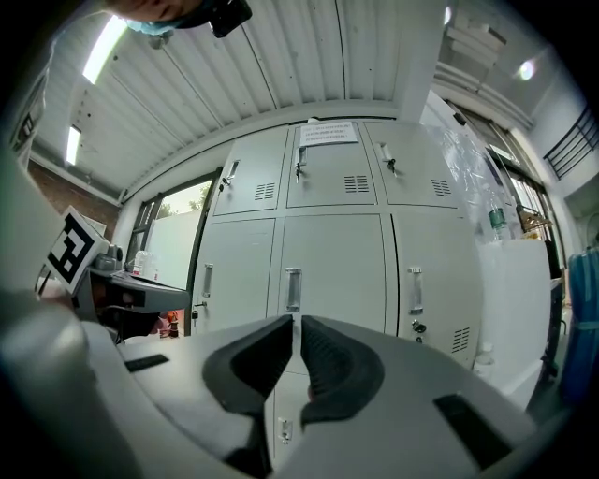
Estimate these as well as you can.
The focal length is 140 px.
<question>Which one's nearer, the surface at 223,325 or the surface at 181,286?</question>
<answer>Pretty sure it's the surface at 223,325.</answer>
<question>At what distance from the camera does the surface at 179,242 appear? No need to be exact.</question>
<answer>Somewhere near 55 inches.</answer>
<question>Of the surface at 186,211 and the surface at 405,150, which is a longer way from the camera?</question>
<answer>The surface at 186,211 lies farther out.</answer>
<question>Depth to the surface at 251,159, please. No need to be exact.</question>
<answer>That's 20 inches.</answer>
